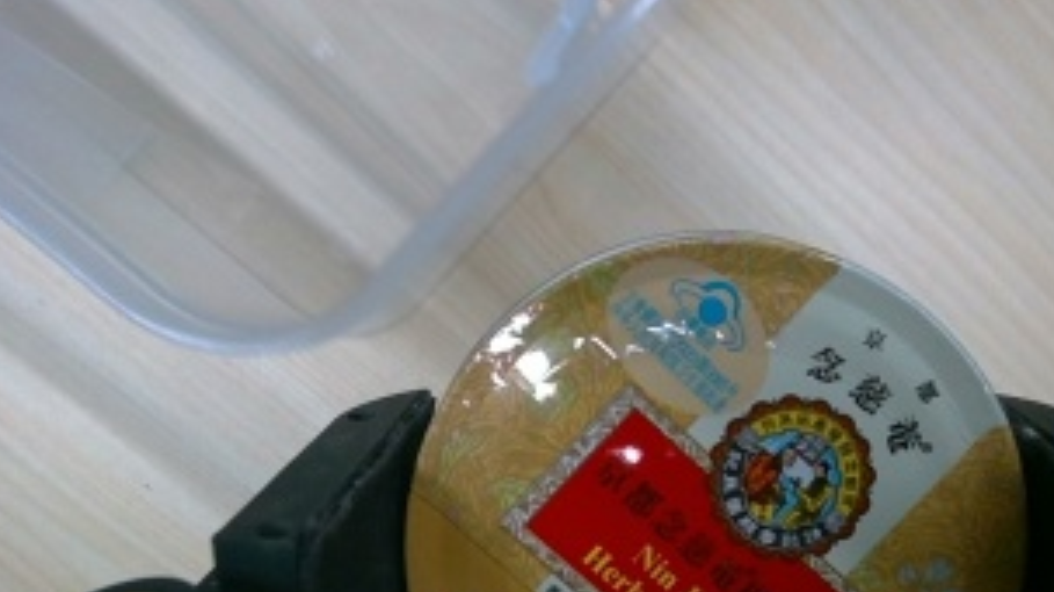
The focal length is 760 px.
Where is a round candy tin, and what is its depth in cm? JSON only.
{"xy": [718, 496], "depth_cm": 7.1}
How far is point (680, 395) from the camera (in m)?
0.07
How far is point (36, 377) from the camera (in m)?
0.23
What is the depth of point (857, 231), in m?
0.27
